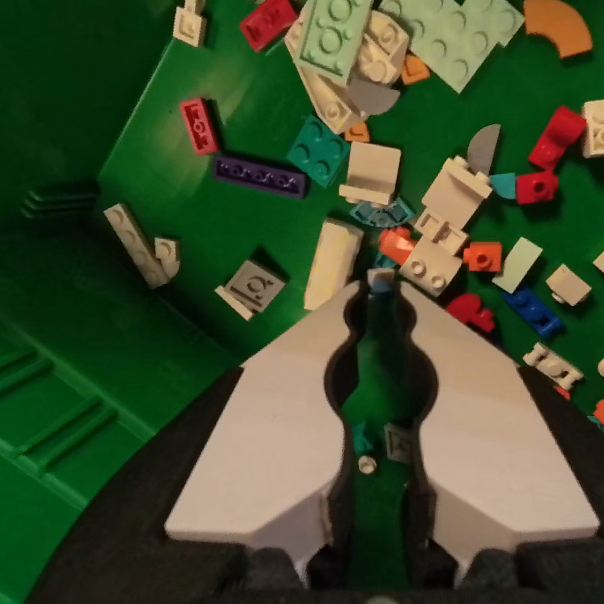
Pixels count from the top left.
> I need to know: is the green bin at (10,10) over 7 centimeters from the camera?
yes
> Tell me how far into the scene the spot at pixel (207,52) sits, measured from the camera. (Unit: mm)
approximately 149 millimeters
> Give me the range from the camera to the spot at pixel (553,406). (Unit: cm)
approximately 7.6 centimeters
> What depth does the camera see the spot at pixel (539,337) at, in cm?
approximately 13.9 centimeters
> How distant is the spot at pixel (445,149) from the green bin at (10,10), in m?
approximately 0.110 meters
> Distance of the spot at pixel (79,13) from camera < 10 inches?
yes
